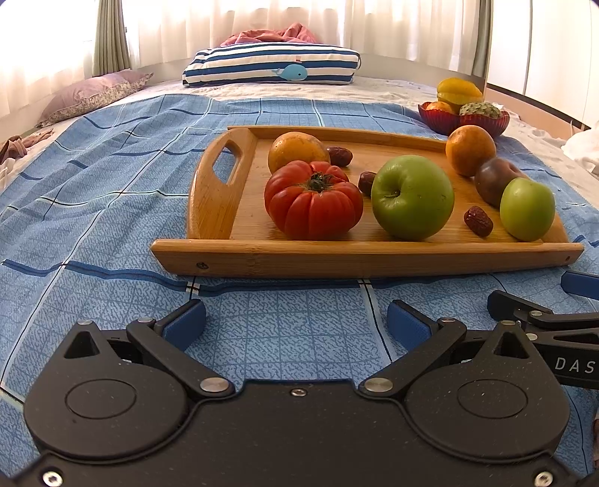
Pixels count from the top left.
What depth would a depth sensor at the camera report for the spot at pixel <148, 278>?

6.2 inches.

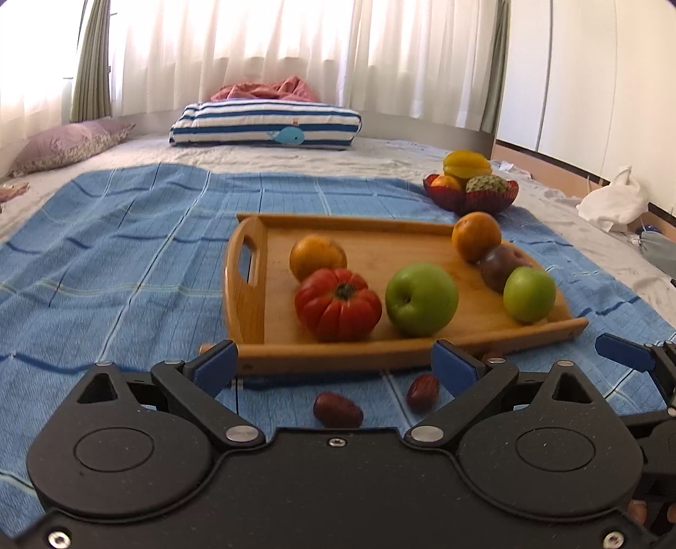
What depth would a depth sensor at the camera report for the spot at pixel <427, 242>?

17.0 inches.

